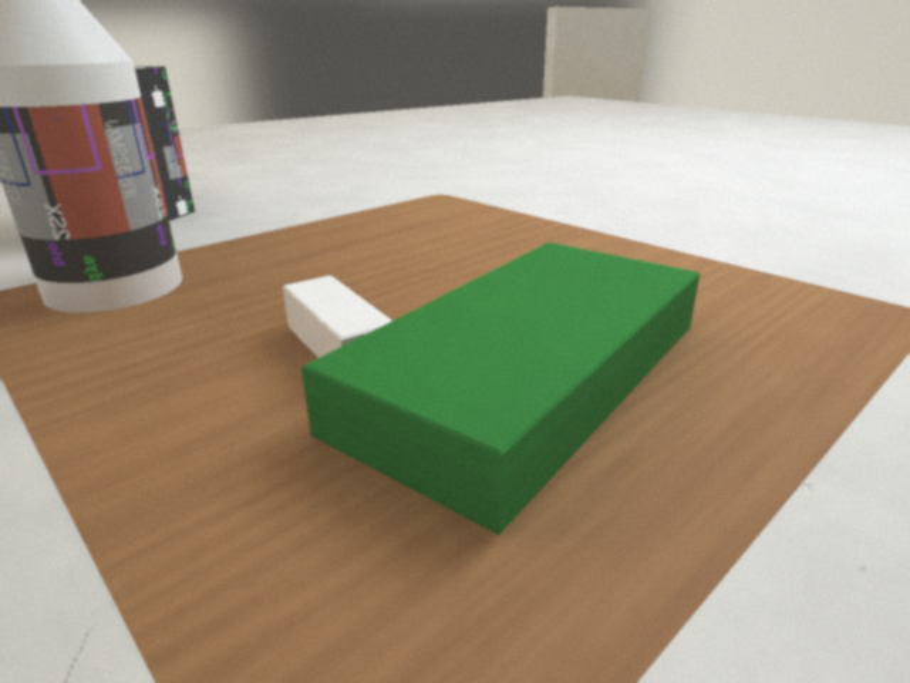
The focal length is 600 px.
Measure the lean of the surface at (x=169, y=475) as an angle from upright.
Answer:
90 degrees
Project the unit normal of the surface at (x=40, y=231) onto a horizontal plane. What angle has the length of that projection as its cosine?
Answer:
0 degrees
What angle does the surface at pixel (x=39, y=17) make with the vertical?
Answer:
33 degrees
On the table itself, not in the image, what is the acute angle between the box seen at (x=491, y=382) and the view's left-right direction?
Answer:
53 degrees
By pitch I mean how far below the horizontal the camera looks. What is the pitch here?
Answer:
27 degrees
